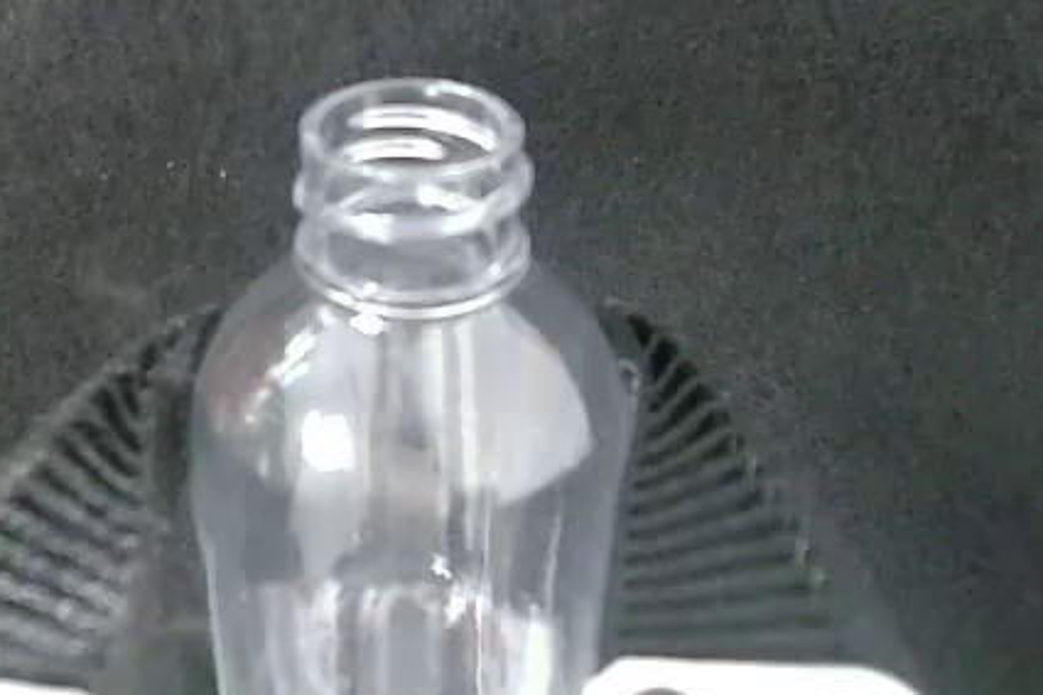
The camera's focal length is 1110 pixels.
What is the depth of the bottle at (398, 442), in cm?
11.0
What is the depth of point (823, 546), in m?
0.091
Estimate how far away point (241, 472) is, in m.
0.106
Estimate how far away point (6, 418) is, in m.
0.186
